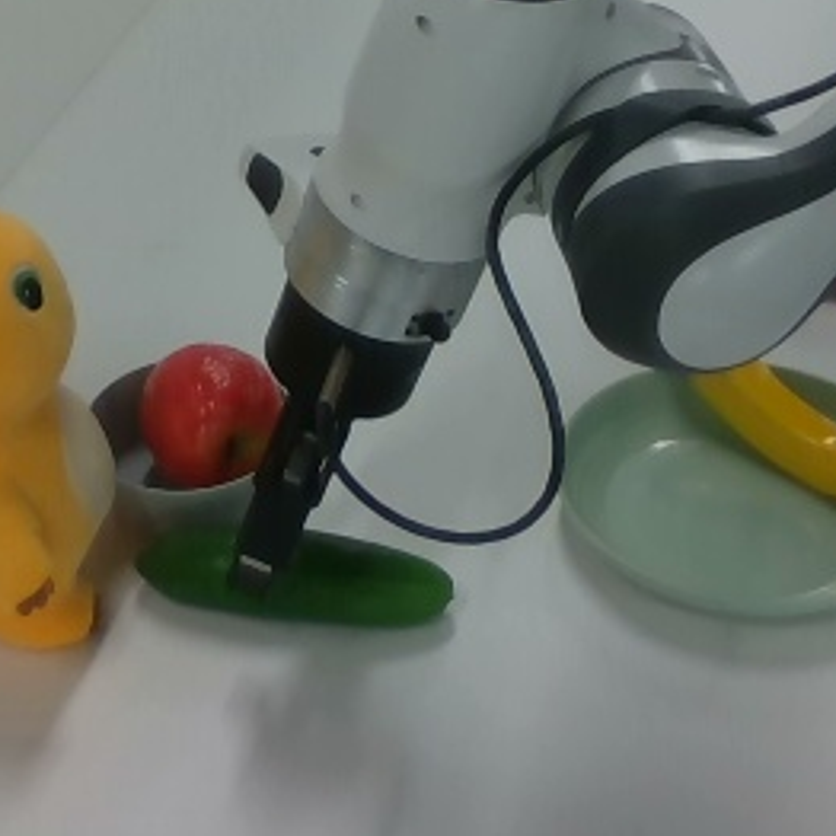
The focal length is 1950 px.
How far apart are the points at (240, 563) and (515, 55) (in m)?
0.301
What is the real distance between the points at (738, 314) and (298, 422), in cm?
22.3
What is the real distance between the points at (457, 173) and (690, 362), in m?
0.120
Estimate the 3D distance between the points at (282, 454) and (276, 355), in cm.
4.7
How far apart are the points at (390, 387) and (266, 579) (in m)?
0.129
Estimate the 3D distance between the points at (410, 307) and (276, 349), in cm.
8.0
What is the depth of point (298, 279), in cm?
86.0
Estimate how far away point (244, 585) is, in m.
0.948
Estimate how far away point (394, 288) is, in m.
0.833
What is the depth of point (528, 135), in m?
0.792
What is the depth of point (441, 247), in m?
0.821
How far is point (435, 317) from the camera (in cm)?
84.7
